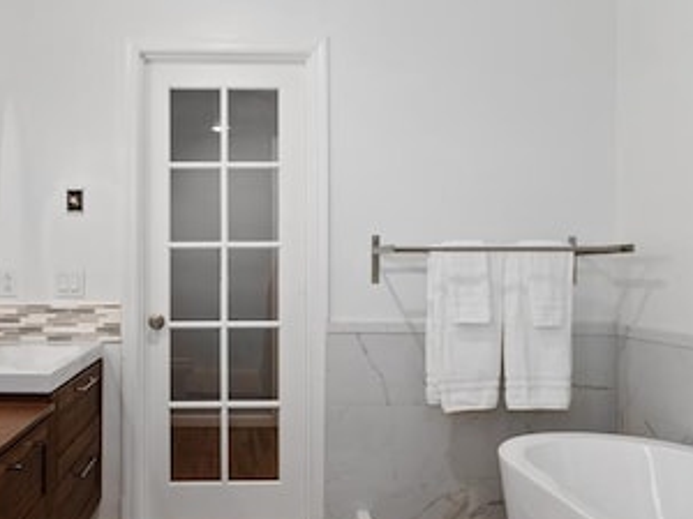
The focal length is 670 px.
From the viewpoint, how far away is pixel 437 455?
2.92m

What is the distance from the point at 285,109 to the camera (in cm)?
293

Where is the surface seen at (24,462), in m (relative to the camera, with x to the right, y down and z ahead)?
(-0.84, 0.53, 1.63)

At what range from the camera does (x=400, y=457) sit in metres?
2.90

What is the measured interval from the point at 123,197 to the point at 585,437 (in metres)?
1.97

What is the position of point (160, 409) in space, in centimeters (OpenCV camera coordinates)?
(-82, 65, 280)

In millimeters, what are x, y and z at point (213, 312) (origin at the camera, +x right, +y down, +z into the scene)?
(-596, 234, 2877)

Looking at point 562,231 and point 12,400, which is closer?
point 12,400

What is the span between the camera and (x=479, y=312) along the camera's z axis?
2.73 meters

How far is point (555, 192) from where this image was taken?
121 inches

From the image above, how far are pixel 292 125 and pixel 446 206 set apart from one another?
0.75 meters

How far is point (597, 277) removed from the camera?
122 inches

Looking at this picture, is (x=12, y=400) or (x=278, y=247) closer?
(x=12, y=400)

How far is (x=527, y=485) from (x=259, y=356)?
1.27 metres

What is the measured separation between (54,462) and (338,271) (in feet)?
4.60

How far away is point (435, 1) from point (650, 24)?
84 centimetres

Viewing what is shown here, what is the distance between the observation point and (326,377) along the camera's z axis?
2.85m

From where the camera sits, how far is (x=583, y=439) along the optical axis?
2495mm

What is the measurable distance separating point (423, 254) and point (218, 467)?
1278 millimetres

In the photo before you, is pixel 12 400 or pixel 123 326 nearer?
pixel 12 400

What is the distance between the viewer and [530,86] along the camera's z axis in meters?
3.05
